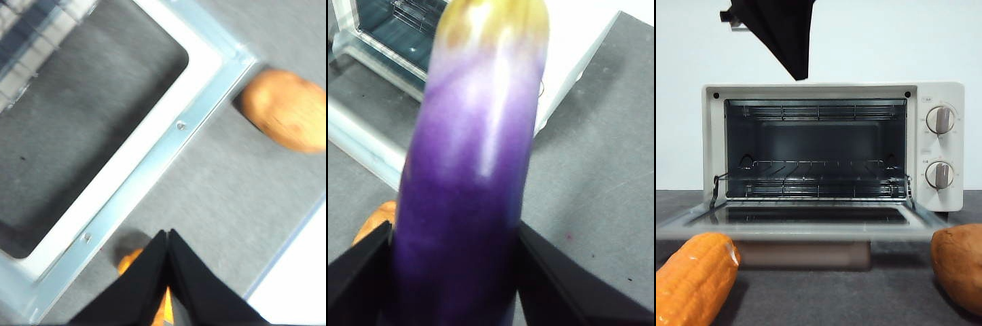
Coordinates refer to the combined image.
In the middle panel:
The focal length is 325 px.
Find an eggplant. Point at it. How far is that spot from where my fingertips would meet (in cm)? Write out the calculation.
Where the fingertips would meet: at (452, 229), depth ≈ 12.3 cm
Eggplant: at (472, 175), depth ≈ 8.2 cm
Forward = object depth - fingertip depth = 8.2 - 12.3 = -4.1 cm
Right of the fingertips ≈ 0.5 cm
Down from the fingertips ≈ -2.4 cm
Straight-line distance = √(forward² + right² + down²) = √((-4.1)² + 0.5² + (-2.4)²) = 4.8 cm
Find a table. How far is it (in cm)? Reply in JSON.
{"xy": [617, 182], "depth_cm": 49.7}
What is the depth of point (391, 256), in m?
0.093
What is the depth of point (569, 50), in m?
0.328
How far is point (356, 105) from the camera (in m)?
0.517
